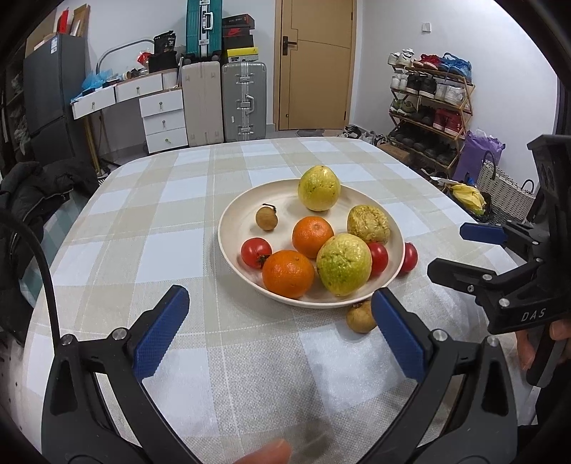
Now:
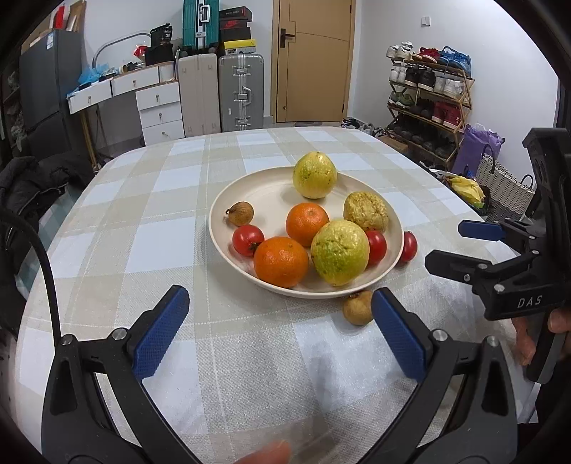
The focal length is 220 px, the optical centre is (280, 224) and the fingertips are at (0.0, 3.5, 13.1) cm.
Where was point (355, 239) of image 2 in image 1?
[359, 252]
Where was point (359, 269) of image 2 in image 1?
[362, 280]
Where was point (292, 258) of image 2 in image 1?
[299, 271]
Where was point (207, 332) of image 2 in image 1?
[218, 341]
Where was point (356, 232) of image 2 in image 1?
[359, 246]
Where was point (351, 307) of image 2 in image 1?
[354, 316]
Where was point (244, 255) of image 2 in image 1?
[253, 267]
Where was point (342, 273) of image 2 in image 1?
[345, 285]
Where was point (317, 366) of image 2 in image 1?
[322, 372]
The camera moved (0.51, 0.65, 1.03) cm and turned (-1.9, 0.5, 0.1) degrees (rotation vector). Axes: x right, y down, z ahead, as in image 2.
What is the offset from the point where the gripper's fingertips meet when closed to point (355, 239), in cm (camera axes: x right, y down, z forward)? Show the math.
Same point in image 1: (359, 252)
Lens distortion: small
Corrected for the turn = (359, 252) rotated by (1.9, -0.5, -0.1) degrees = (357, 244)
Shift in y = 244 - 239 = 5 px, too small to triangulate
Depth by eye ≈ 19.6 cm
Right of the camera ≈ 7.1 cm
Down from the camera ≈ 1.5 cm
From the fingertips = (right, down, depth) - fingertips = (7.1, 1.5, 19.6) - (0.0, 3.5, 13.1) = (7.1, -2.0, 6.5) cm
Would closing now pinch that exact spot? no
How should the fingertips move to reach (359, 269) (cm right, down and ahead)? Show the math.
Same point in image 1: (362, 280)
Lens distortion: small
Corrected for the turn = (362, 280) rotated by (1.9, -0.5, -0.1) degrees = (359, 272)
Shift in y = 272 - 269 = 3 px, too small to triangulate
Depth by eye ≈ 19.4 cm
Right of the camera ≈ 7.5 cm
Down from the camera ≈ 4.3 cm
From the fingertips = (right, down, depth) - fingertips = (7.5, 4.3, 19.4) - (0.0, 3.5, 13.1) = (7.5, 0.8, 6.3) cm
Would closing now pinch that exact spot? no
